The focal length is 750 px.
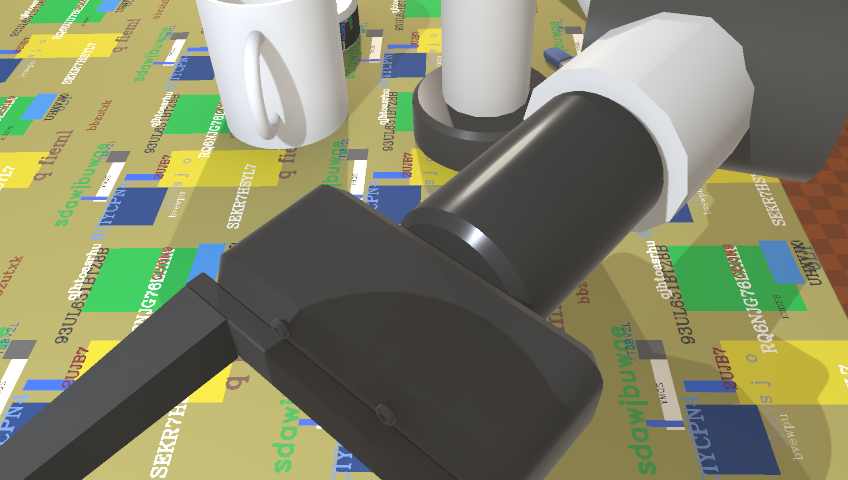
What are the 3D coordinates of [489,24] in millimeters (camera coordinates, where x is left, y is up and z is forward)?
(-39, 128, 446)

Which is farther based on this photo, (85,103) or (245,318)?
(85,103)

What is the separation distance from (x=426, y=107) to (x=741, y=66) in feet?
0.947

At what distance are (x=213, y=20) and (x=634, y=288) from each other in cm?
30.5

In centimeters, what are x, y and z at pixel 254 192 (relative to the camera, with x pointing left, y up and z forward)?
(11.2, 3.1, 49.8)

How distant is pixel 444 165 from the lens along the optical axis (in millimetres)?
504

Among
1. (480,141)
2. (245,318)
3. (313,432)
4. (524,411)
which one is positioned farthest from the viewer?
(480,141)

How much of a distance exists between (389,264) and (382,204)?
0.996 ft

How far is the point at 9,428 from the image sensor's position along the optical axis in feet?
1.222

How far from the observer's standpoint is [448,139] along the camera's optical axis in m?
0.487

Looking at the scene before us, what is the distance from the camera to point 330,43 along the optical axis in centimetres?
50.2

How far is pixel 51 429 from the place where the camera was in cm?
16.3

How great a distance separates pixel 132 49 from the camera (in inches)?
25.09

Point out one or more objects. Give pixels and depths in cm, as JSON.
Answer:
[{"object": "mug", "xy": [286, 69], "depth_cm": 48.9}]

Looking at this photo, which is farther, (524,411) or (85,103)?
(85,103)

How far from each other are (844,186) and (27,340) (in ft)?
4.995

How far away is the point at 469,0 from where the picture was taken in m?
0.438

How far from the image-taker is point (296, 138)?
52.7 centimetres
